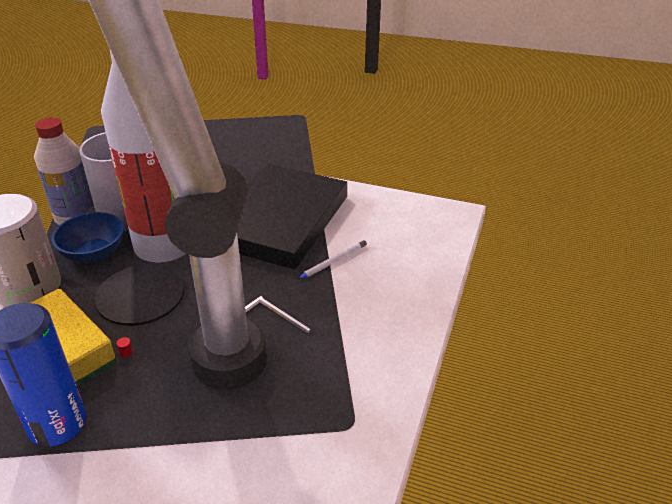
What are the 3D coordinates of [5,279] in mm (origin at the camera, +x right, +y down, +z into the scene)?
(-353, 29, 689)

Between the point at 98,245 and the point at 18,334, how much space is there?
311 mm

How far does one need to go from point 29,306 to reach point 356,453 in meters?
0.306

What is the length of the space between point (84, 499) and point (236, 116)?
98.09 inches

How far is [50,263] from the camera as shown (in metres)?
0.720

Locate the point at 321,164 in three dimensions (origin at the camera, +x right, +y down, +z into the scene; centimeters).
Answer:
(-5.7, -34.2, 257.2)

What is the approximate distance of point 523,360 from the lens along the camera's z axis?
70.29 inches

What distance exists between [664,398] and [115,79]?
156.7cm

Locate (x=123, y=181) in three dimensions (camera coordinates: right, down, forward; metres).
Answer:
(-0.236, -0.078, 0.723)

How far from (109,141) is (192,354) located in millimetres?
253

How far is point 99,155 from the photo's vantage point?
83.4 centimetres

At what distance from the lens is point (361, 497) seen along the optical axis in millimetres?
550

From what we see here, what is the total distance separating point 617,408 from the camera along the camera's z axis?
1665 mm

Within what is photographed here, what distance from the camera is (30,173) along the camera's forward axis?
2.518 metres

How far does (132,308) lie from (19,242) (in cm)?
13.5

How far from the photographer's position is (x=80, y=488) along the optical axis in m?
0.552

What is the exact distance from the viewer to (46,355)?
52.3 centimetres

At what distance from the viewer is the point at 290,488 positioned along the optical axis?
55.5cm
